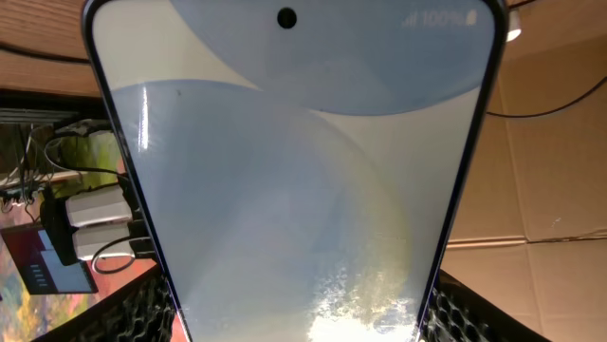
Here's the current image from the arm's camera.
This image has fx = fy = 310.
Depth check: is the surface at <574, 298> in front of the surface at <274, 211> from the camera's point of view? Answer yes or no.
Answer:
no
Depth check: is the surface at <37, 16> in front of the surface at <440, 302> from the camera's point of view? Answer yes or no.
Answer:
no
